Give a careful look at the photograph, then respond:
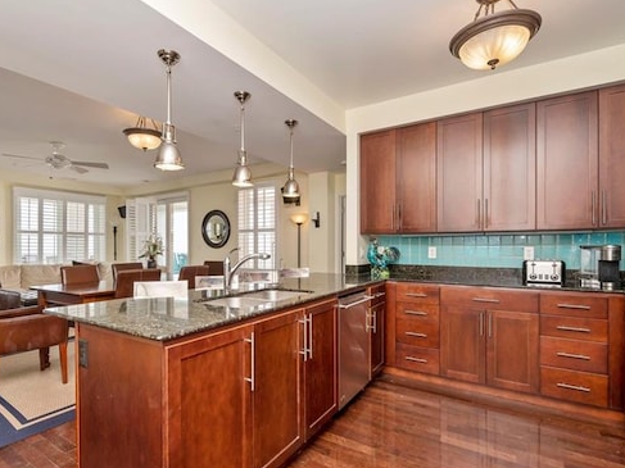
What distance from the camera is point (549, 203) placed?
301cm

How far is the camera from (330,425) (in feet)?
7.74

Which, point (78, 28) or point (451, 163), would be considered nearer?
point (78, 28)

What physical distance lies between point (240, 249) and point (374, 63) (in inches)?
178

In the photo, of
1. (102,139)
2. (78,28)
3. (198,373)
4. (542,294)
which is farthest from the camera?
(102,139)

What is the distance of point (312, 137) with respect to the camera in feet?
12.5

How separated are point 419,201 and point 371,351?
1.50m

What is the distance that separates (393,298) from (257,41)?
237 cm

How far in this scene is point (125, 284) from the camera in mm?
3508

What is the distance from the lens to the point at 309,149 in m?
4.23

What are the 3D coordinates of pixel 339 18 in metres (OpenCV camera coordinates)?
(0.16, -1.33, 2.23)

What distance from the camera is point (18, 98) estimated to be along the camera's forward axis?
332 centimetres

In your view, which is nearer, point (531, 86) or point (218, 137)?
point (531, 86)

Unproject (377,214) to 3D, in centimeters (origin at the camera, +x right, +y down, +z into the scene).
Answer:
(66, -19, 368)

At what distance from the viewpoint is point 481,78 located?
3159 mm

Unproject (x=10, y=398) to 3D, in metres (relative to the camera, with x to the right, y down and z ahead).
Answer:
(-2.42, 1.32, 2.54)

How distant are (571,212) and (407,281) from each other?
1.36 metres

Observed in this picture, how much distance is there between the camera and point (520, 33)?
1.85 metres

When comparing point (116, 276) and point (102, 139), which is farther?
point (102, 139)

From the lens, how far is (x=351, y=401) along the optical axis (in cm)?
271

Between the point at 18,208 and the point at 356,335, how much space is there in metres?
7.41

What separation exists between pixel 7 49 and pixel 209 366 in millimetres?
2139

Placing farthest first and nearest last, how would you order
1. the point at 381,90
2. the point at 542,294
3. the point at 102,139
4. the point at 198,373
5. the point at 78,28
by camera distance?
the point at 102,139 → the point at 381,90 → the point at 542,294 → the point at 78,28 → the point at 198,373
